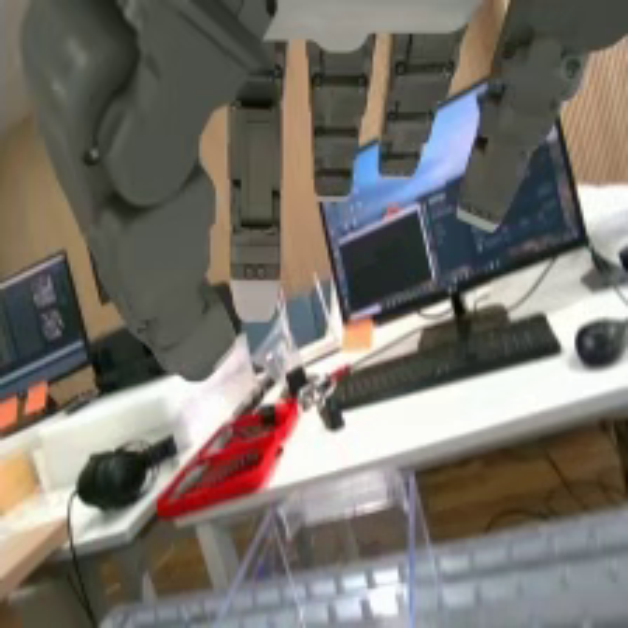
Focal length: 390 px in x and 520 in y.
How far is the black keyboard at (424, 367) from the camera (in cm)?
73.3
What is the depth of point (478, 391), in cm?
62.3
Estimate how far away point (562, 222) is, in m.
0.779
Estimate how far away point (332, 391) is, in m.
0.864
